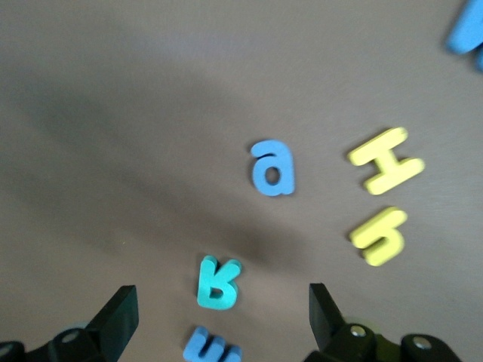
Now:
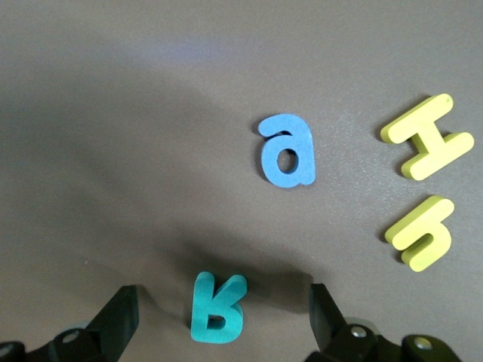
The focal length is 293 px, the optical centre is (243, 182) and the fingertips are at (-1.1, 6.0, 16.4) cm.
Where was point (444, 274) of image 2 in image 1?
[397, 269]
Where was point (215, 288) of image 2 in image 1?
[216, 268]
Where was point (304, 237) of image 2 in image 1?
[286, 234]
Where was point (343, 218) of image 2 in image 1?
[317, 220]
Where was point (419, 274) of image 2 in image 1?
[377, 268]
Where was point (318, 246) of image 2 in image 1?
[297, 242]
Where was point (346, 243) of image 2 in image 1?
[319, 241]
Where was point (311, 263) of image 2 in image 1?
[291, 254]
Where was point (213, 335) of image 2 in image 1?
[214, 303]
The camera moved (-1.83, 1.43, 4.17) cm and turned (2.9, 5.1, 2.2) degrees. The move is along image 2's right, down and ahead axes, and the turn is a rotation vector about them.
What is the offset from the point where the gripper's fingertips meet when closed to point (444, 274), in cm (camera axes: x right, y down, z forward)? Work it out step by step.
Same point in image 1: (397, 269)
Lens distortion: small
Corrected for the turn = (397, 269) rotated by (-2.9, -5.1, -2.2) degrees = (371, 276)
Parallax in x = 371 - 444 = -73 px
Pixels from centre = 371 - 243 = 128 px
Depth = (focal length · move right - pixels from centre · move ahead) / parallax = (293 · (-1.83) - 128 · 4.17) / (-73) = (-536.19 - 533.76) / (-73) = -1069.95 / (-73) = 14.7 cm
Right of the camera ≈ 10.3 cm
Down from the camera ≈ 4.7 cm
From the fingertips = (right, down, depth) - fingertips = (10.3, 4.7, 14.7) - (-1.1, 6.0, 16.4) = (11.4, -1.3, -1.7) cm
Would closing now pinch that exact spot? no
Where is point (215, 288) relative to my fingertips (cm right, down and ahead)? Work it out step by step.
Same point in image 1: (216, 268)
Lens distortion: small
Corrected for the turn = (216, 268) rotated by (-2.9, -5.1, -2.2) degrees = (192, 287)
Parallax in x = 192 - 215 = -23 px
Pixels from centre = 192 - 243 = -51 px
Depth = (focal length · move right - pixels from centre · move ahead) / parallax = (293 · (-1.83) - (-51) · 4.17) / (-23) = (-536.19 - (-212.67)) / (-23) = -323.52 / (-23) = 14.1 cm
Right of the camera = (x - centre x) · depth / focal length = (215 - 243) · 14.1 / 293 = -1.3 cm
Down from the camera = (y - centre y) · depth / focal length = (288 - 182) · 14.1 / 293 = 5.1 cm
From the fingertips = (right, down, depth) - fingertips = (-1.3, 5.1, 14.1) - (-1.1, 6.0, 16.4) = (-0.2, -0.9, -2.3) cm
Would closing now pinch that exact spot? maybe
